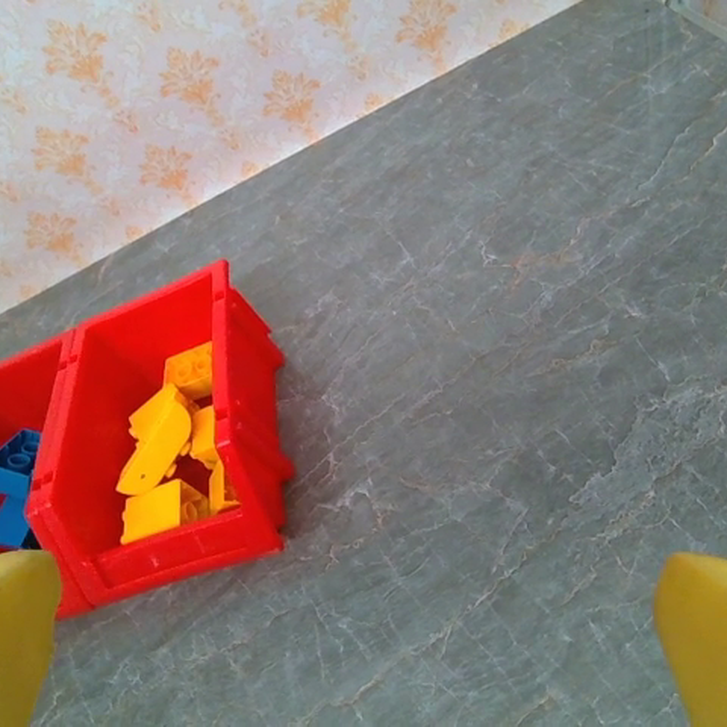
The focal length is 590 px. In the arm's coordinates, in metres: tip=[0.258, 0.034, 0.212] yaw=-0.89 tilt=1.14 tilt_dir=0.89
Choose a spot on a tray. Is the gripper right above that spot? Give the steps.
Tray: pixel (147, 565)
Where the gripper would land: (563, 714)
Error right in the image ~ -0.196 m
Error up in the image ~ 0.074 m
Image right, in the arm's axes = (cos(yaw), sin(yaw)) = (cos(-0.89), sin(-0.89)) = (0.629, -0.777)
Image up, in the arm's axes = (-sin(yaw), cos(yaw)) = (0.777, 0.629)
Move = error right * image right + error up * image up = -0.196 * (0.629, -0.777) + 0.074 * (0.777, 0.629) = (-0.066, 0.199) m
New position = tip + move = (0.258, 0.034) + (-0.066, 0.199) = (0.192, 0.233) m
Distance to move = sqrt((-0.066)**2 + 0.199**2) = 0.210 m
Lined up (within 0.02 m)? 0.210 >= 0.02, so no
